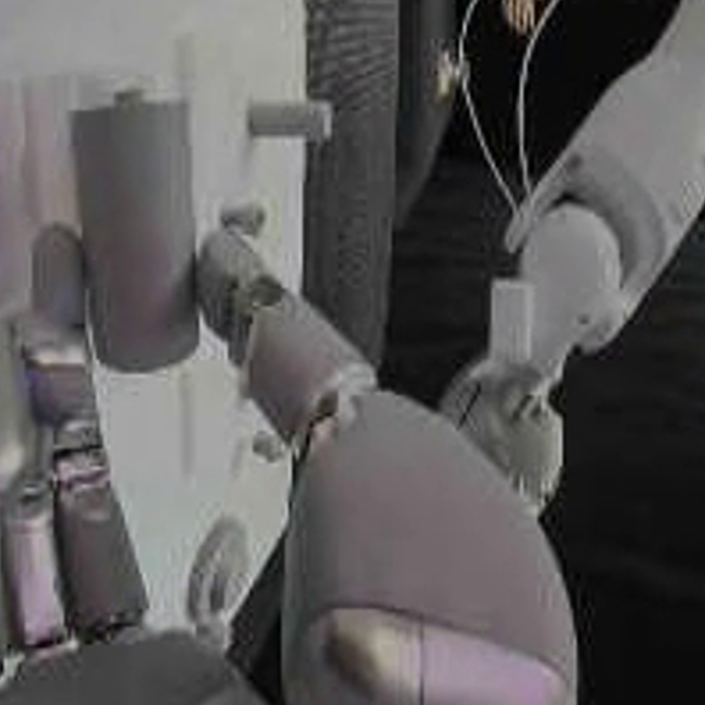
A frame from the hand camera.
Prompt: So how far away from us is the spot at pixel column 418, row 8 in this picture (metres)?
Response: 1.257 m.

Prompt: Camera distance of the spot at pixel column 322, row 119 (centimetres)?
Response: 22.6 cm.

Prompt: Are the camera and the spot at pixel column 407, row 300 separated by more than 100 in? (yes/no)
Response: No.

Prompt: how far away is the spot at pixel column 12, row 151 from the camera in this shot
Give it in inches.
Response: 4.2 in.

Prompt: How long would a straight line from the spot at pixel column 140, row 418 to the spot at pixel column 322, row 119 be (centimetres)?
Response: 14.3 cm.

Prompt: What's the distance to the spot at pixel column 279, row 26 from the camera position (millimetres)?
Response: 271 mm.

